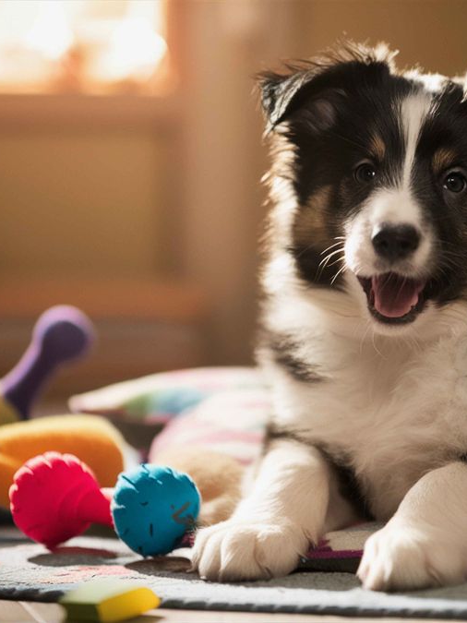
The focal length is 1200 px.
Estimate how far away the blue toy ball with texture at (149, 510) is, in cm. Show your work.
Endpoints: (154, 464), (154, 557)
True size ≈ 14.9 cm
Size in pixels = 557 - 464 = 93 px
Depth = focal length · true size / size in pixels = 1200 · 14.9 / 93 = 192.3 cm
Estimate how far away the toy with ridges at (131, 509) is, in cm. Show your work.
Endpoints: (9, 495), (198, 518)
True size ≈ 31.3 cm
Size in pixels = √((198 - 9)² + (518 - 495)²) = 190 px
Depth = focal length · true size / size in pixels = 1200 · 31.3 / 190 = 197.7 cm
